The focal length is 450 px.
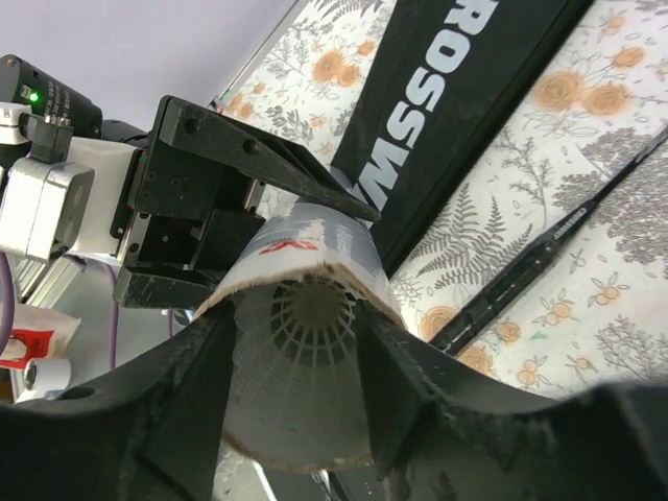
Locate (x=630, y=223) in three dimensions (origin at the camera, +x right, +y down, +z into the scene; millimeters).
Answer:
(228, -20, 366)

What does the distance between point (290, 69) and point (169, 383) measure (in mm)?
607

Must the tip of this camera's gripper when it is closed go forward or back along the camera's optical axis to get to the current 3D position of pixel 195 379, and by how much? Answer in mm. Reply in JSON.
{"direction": "back", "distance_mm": 56}

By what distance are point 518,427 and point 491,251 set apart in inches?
15.39

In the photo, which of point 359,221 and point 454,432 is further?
point 359,221

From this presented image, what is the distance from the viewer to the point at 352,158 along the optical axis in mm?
520

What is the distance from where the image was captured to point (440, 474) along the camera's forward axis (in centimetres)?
6.5

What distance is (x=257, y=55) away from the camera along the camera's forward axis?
68.0 cm

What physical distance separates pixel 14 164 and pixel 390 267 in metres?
0.342

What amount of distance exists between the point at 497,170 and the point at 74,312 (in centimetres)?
72.5

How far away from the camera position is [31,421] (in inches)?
1.55

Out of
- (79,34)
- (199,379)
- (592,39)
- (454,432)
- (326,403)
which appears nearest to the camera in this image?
(454,432)

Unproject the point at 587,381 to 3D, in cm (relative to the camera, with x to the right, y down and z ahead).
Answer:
(19.0, 9.9, 35.3)

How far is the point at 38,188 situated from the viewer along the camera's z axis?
176 millimetres

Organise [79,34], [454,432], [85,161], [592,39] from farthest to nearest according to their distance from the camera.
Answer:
[79,34], [592,39], [85,161], [454,432]

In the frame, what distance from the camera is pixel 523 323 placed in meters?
0.387

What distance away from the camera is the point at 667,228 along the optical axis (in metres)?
0.353

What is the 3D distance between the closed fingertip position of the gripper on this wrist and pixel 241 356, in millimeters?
24

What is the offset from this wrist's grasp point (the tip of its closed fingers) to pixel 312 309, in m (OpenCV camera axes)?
(0.005, 0.002, 0.021)

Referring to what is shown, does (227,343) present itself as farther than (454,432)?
Yes

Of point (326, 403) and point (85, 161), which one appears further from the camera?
point (85, 161)

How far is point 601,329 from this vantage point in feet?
1.173

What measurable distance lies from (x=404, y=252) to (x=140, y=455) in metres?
0.407

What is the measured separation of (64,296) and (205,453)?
850mm

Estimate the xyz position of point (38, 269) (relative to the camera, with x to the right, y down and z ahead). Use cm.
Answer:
(-61.7, 4.0, 88.6)

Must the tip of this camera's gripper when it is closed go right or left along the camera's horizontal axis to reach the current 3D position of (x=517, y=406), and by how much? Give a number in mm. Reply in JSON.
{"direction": "right", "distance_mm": 39}

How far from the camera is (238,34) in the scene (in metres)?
0.721
